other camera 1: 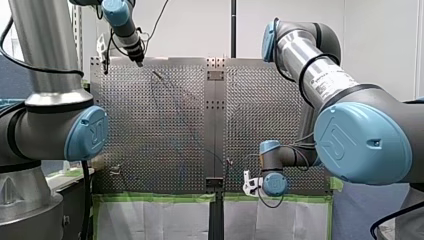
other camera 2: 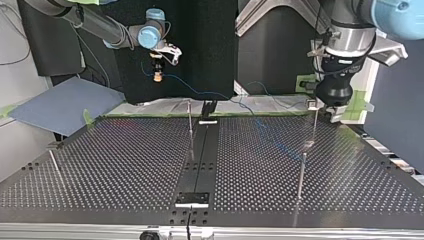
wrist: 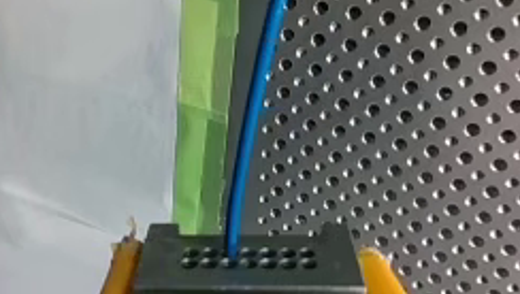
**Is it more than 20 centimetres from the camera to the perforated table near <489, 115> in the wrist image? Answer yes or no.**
yes

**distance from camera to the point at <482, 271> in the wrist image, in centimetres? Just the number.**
44.0

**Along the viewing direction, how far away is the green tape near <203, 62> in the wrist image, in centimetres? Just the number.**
44.0

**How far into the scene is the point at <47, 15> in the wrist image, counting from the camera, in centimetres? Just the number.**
47.5

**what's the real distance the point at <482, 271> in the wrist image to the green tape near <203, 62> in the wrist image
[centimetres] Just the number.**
23.8

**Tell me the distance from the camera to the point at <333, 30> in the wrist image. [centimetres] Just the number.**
39.7

